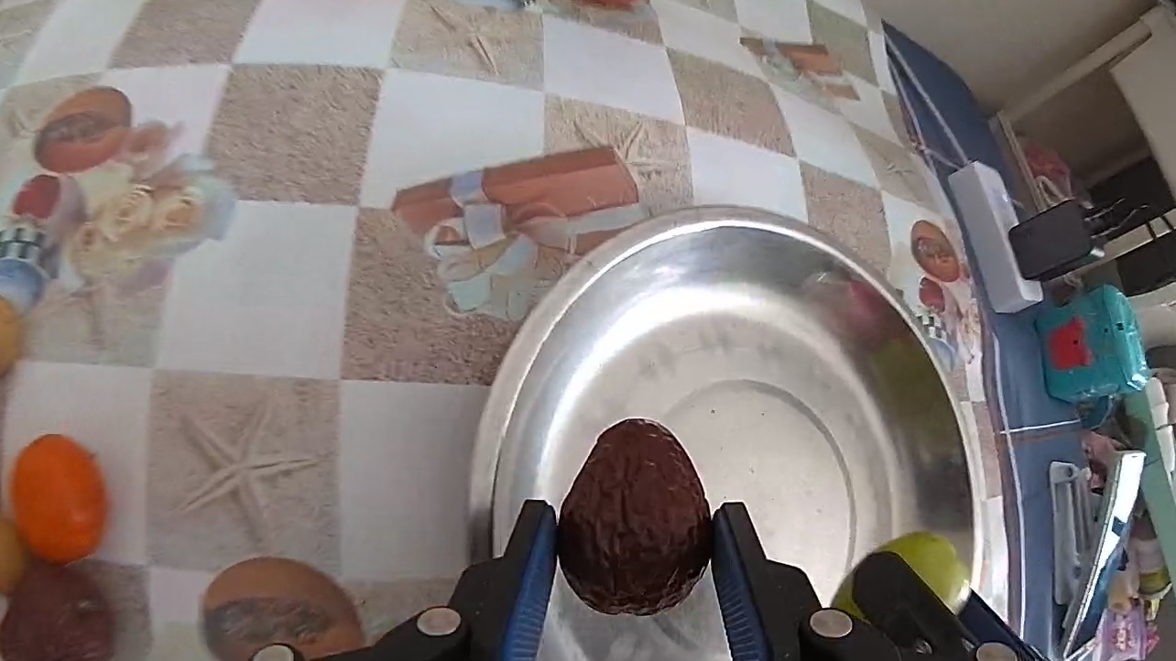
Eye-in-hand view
camera proximity the dark brown wrinkled avocado vs the steel bowl ... The dark brown wrinkled avocado.
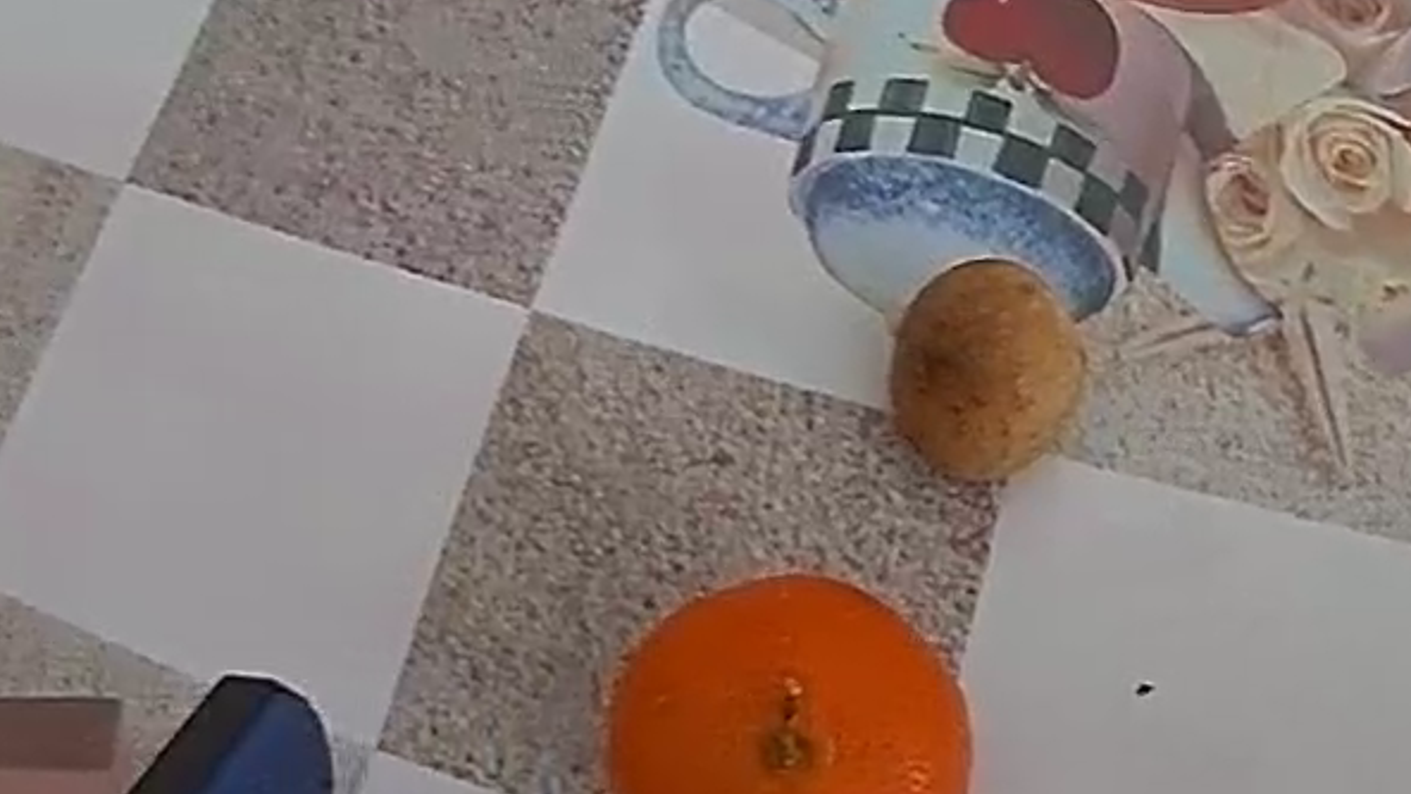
camera proximity the brown longan vs the small orange ... The small orange.
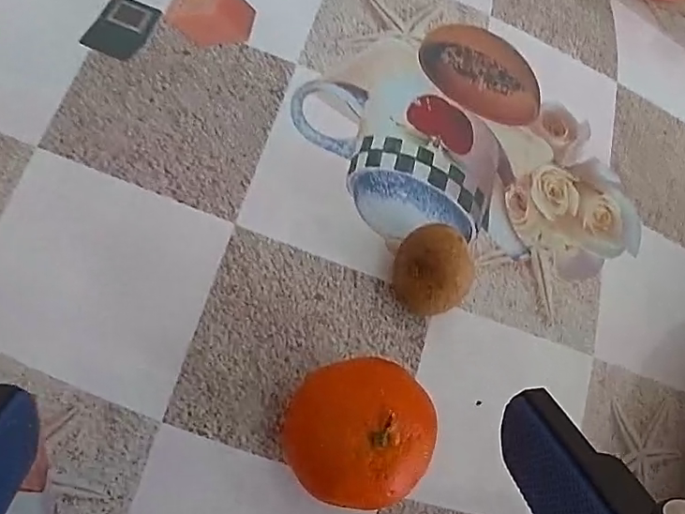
camera proximity the orange mandarin vs the small brown fruit ... The orange mandarin.
